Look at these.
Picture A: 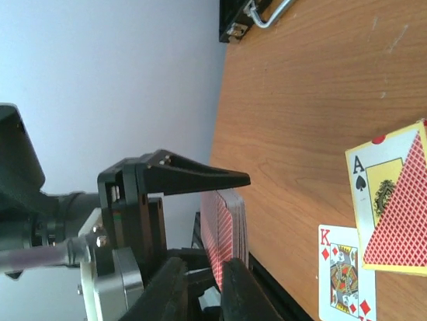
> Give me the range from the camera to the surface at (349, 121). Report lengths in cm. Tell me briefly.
Looks like 27.2 cm.
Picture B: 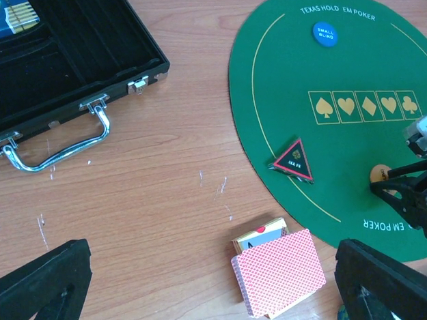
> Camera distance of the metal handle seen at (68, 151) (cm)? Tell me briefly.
Depth: 28.4 cm.
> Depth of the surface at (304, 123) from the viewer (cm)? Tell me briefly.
Maybe 39.1 cm.
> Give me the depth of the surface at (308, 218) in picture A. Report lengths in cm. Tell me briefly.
The surface at (308, 218) in picture A sits about 31.3 cm away.
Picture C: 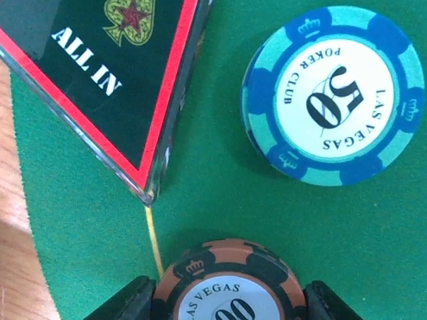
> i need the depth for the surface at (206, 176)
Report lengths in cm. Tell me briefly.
Estimated at 9.4 cm.
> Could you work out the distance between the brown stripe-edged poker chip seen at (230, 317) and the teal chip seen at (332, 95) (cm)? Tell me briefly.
I'd say 6.0 cm.
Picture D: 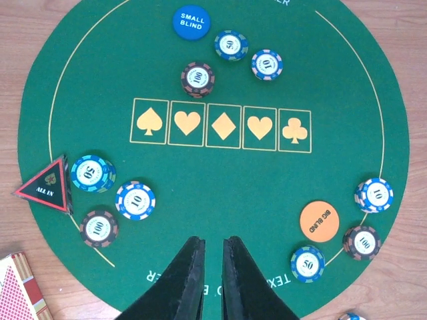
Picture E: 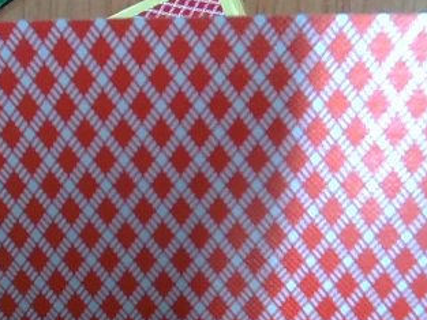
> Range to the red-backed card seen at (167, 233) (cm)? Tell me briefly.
That's 5.6 cm.
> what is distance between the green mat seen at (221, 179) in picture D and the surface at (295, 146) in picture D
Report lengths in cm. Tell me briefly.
~10.3 cm
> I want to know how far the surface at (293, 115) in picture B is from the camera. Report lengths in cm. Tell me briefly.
The surface at (293, 115) in picture B sits about 39.0 cm away.
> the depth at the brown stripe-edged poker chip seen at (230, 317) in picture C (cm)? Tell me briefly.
It's roughly 8.4 cm from the lens.
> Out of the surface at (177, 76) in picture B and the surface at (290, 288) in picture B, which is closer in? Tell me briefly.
the surface at (290, 288) in picture B
